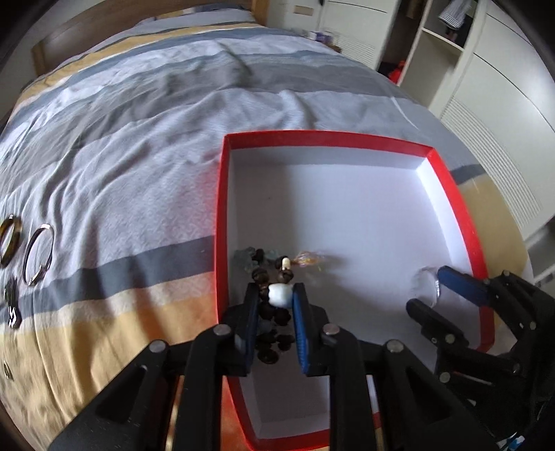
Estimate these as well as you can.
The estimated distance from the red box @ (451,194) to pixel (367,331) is 15 centimeters.
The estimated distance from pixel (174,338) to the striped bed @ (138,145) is 18 centimeters.
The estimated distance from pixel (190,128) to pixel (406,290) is 24 centimeters.
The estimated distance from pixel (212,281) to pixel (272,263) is 4 centimeters.
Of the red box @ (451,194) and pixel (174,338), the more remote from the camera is the red box @ (451,194).
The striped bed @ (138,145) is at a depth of 17 centimeters.
